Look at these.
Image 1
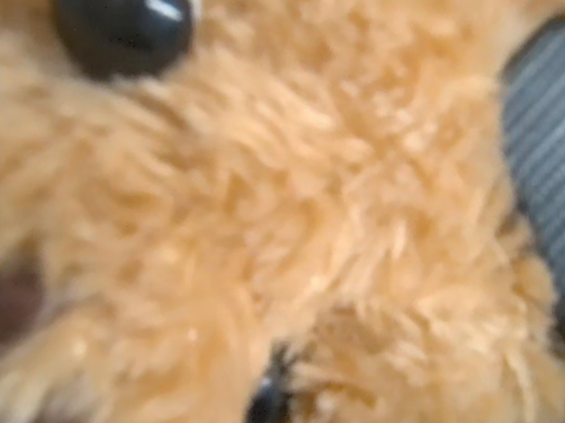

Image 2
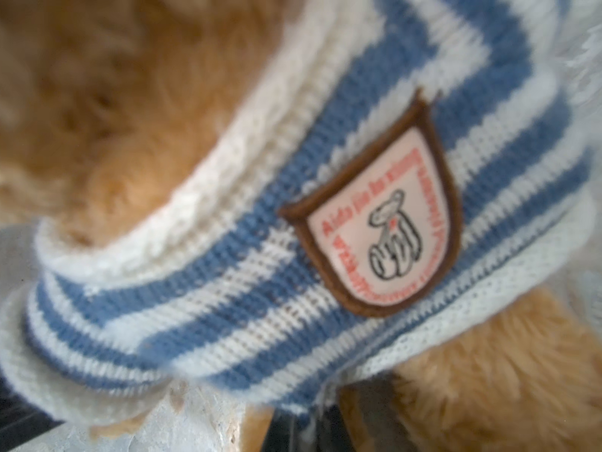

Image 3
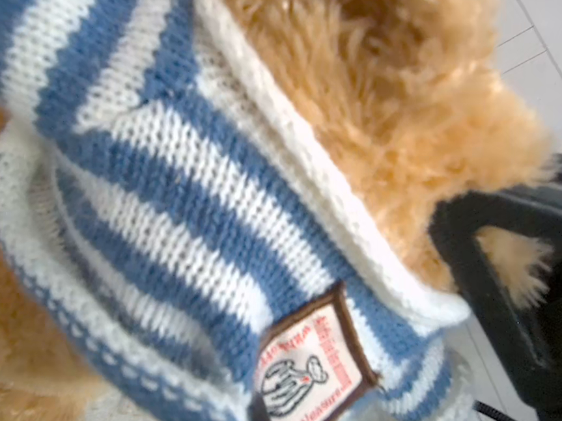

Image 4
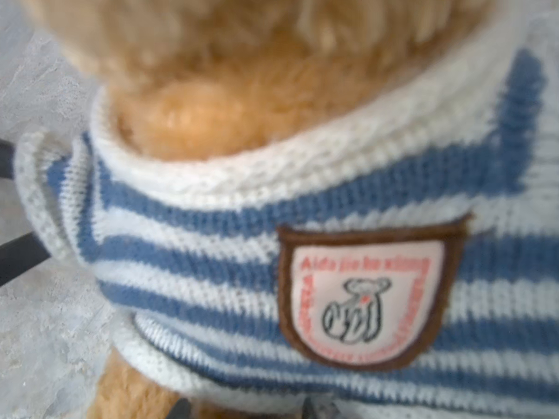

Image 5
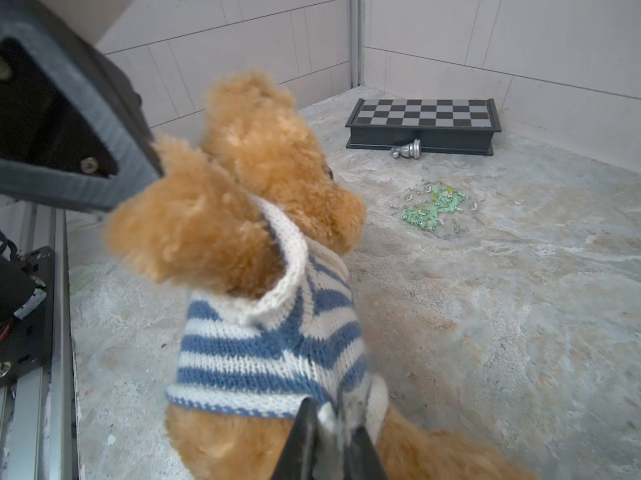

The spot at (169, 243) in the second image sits 4.8 centimetres from the camera.
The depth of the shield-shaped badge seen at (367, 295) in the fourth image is 6.4 centimetres.
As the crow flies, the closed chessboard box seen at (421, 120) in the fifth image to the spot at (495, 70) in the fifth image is 17.5 centimetres.
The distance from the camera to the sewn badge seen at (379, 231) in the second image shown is 5.5 centimetres.
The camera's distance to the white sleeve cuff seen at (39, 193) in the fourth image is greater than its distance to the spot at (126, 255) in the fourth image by 2.1 centimetres.
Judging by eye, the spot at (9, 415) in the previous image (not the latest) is 15.7 centimetres from the camera.
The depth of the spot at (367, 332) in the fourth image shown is 6.7 centimetres.
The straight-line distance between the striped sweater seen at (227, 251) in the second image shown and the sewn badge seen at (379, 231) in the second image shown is 3.2 centimetres.
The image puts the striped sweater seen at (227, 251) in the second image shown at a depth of 5.0 centimetres.
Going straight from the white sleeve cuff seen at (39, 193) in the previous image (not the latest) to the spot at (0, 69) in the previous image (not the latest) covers 36.5 centimetres.
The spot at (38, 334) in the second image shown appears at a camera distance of 6.5 centimetres.
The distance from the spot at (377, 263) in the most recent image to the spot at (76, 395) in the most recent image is 32.7 centimetres.
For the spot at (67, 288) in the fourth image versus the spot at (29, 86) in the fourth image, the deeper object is the spot at (29, 86) in the fourth image.
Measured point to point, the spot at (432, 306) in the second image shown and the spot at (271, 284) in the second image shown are 4.3 centimetres apart.
